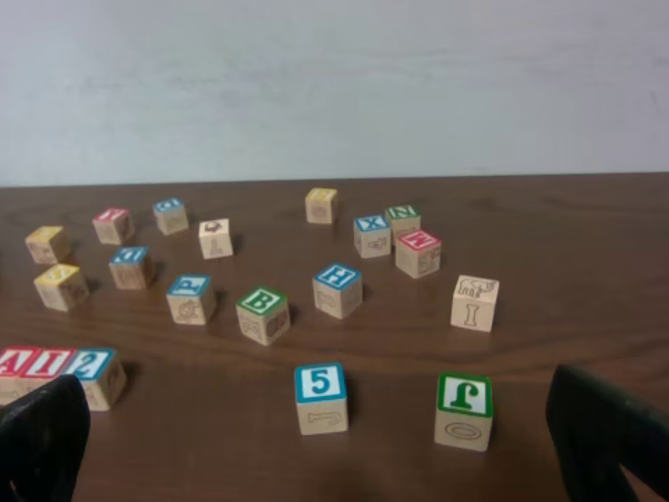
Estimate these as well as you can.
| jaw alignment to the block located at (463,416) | Right by 3.4 inches, down by 4.6 inches |
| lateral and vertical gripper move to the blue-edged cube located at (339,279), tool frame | Right by 0.9 inches, down by 4.1 inches |
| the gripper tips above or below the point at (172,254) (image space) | Below |
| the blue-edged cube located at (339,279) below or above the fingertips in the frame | Above |
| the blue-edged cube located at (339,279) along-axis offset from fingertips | 10.0 inches |
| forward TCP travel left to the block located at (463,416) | 4.7 inches |
